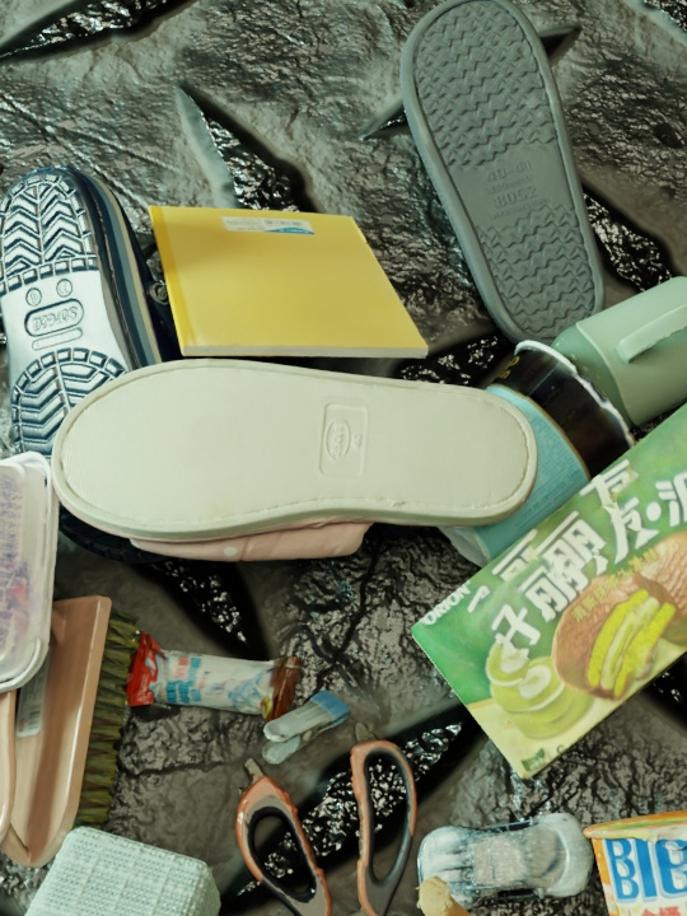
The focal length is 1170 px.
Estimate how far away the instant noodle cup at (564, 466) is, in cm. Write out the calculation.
Edge pixels: (441, 531), (593, 385)
True size ≈ 13.6 cm
Apparent size = √((593 - 441)² + (531 - 385)²) = 211 px
Distance = focal length × true size / apparent size = 1170 × 13.6 / 211 = 75.4 cm
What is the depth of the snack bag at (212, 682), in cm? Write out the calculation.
Edge pixels: (129, 669), (294, 696)
True size ≈ 10.0 cm
Apparent size = √((294 - 129)² + (696 - 669)²) = 167 px
Distance = focal length × true size / apparent size = 1170 × 10.0 / 167 = 70.1 cm
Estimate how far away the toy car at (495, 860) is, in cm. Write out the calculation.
Edge pixels: (418, 871), (592, 851)
True size ≈ 10.2 cm
Apparent size = √((592 - 418)² + (871 - 851)²) = 175 px
Distance = focal length × true size / apparent size = 1170 × 10.2 / 175 = 68.2 cm
